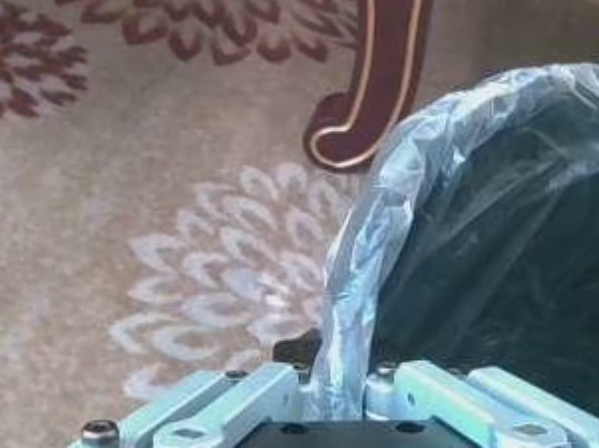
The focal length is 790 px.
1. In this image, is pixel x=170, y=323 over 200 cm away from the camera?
no
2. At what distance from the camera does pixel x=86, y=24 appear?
I'd estimate 93.2 cm.
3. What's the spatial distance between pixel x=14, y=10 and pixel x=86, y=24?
approx 8.5 cm
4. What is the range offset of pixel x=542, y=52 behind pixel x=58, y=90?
31.0 cm more distance.
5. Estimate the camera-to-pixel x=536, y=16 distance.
I'd say 122.3 cm.
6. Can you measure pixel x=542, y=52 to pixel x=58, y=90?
They're about 70.4 cm apart.
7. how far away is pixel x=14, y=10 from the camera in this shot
The camera is 91.6 cm from pixel x=14, y=10.
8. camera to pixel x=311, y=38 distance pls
Maybe 102.5 cm.
